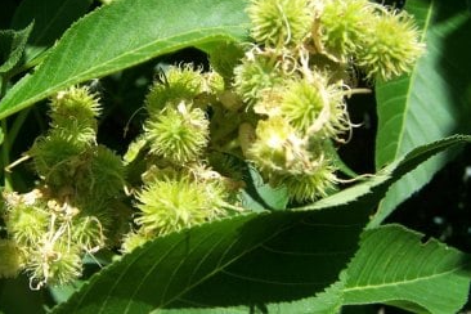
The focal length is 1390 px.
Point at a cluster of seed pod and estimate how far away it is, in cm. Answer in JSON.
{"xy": [211, 126], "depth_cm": 41.8}
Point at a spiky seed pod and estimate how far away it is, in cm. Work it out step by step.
Position in the image: (178, 202)
Edges: (139, 207), (224, 194)
Span in pixels = √((224 − 139)² + (207 − 194)²) = 86 px
Actual span ≈ 2.4 cm
Distance from the camera = focal length × actual span ÷ span in pixels = 1390 × 2.4 ÷ 86 = 38.8 cm
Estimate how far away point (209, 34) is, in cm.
40.7
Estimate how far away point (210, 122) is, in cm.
41.8
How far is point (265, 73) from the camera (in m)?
0.39
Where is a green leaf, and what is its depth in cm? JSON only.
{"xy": [129, 37], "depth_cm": 40.9}
